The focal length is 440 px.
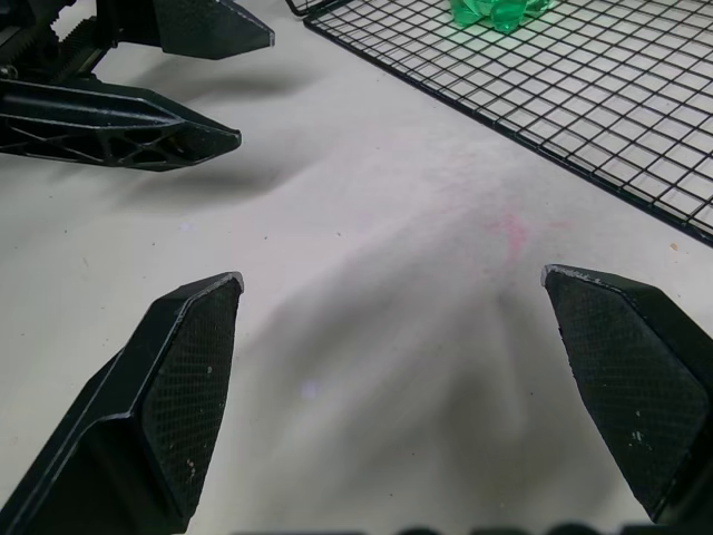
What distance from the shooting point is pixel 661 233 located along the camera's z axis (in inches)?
5.78

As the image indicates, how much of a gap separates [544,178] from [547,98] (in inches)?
2.11

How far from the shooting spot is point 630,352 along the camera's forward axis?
72 millimetres

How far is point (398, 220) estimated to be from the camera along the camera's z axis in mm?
170

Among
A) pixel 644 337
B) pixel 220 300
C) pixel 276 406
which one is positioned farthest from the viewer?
pixel 276 406

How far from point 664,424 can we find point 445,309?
8.1 centimetres

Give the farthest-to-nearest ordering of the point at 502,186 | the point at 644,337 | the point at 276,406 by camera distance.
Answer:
the point at 502,186 > the point at 276,406 > the point at 644,337

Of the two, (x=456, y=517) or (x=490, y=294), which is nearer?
(x=456, y=517)

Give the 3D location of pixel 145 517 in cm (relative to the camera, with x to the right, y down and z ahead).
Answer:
(-3.0, 3.6, 6.3)

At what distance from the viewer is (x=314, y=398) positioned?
5.17 inches

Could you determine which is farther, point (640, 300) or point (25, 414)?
point (25, 414)

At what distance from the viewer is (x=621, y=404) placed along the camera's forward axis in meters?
0.07

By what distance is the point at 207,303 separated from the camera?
0.267 ft

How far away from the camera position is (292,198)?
185mm

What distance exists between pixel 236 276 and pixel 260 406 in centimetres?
5.0

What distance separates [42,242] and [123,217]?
3.6 cm

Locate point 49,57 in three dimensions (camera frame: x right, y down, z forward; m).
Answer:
(-0.100, -0.069, 0.144)

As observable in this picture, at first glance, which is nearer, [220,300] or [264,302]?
[220,300]

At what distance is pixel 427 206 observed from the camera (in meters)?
0.17

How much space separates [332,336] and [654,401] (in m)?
0.09

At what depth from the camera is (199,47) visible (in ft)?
0.61

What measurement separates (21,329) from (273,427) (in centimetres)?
10.9

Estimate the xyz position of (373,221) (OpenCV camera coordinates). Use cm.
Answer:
(0.9, -1.8, 17.1)
